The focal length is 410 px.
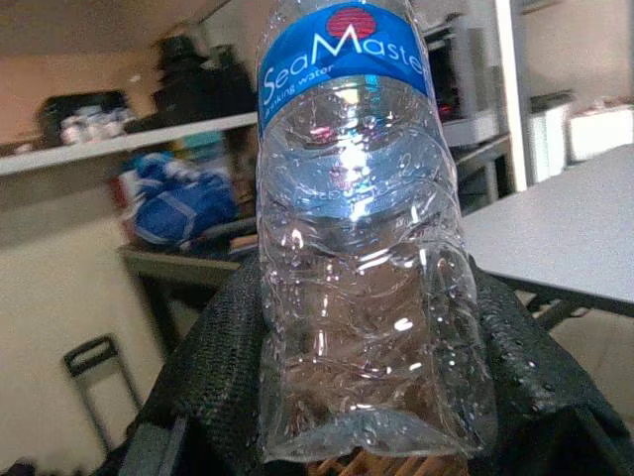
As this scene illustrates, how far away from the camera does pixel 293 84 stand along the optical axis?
0.09m

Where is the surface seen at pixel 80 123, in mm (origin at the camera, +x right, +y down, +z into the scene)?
(-695, -328, 1170)

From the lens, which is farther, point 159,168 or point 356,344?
point 159,168

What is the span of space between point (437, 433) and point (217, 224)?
1.02m

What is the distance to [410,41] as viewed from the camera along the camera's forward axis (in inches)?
3.66

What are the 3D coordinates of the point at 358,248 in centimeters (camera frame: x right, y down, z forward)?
(0.7, 0.2, 7.2)

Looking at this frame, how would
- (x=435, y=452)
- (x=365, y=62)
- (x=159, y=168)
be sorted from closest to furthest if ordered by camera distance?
(x=435, y=452)
(x=365, y=62)
(x=159, y=168)

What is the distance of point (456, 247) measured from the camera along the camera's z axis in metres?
0.07

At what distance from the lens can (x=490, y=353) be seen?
6.4cm

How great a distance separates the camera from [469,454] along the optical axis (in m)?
0.06

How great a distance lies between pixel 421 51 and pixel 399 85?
0.064 ft

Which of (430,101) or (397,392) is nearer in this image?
(397,392)

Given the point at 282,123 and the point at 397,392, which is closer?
the point at 397,392

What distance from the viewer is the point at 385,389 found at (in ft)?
0.21

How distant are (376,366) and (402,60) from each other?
0.208 ft

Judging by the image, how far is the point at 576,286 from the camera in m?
0.40

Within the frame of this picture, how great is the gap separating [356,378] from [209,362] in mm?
23

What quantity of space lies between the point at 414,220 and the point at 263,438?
4.5 cm

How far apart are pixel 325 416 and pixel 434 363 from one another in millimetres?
19

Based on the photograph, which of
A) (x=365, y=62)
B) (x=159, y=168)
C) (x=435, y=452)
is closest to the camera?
(x=435, y=452)

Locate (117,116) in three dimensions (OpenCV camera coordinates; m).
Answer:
(-0.613, -0.362, 1.220)

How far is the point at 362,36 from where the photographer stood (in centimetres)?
8.6

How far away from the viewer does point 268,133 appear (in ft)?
0.30
